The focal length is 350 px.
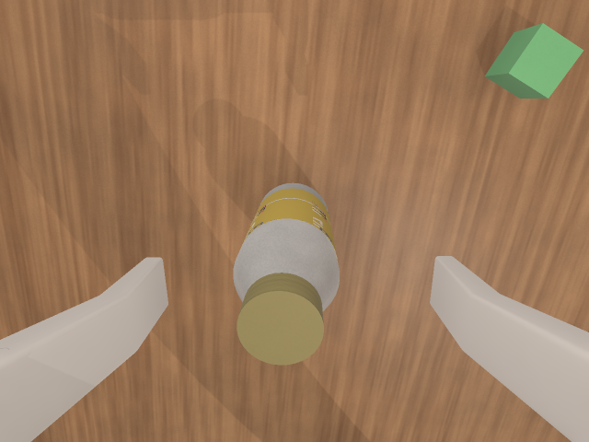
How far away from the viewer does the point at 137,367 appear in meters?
0.282

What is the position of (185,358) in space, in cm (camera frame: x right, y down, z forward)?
(-8.5, 10.8, 27.7)

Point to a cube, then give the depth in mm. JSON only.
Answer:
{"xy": [534, 62], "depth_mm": 179}

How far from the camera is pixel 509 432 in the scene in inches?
11.44

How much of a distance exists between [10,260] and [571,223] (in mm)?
387

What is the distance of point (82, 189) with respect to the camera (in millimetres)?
235

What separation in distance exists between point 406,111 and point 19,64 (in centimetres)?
23.3

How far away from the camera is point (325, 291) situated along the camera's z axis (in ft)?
0.460

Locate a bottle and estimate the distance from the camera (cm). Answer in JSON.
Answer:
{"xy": [286, 275], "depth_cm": 12.7}

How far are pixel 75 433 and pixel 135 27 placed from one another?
0.328 meters

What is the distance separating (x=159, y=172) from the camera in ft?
0.754

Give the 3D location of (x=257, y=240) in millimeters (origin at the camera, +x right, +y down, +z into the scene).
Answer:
(-16, 8, 148)

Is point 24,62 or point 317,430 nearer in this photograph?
point 24,62

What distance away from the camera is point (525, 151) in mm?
218

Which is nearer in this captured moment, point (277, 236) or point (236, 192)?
point (277, 236)

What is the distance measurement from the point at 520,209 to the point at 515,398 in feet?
0.517

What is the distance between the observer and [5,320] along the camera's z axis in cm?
27.1

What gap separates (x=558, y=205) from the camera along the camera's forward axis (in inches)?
8.99

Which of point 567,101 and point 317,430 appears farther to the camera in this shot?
point 317,430
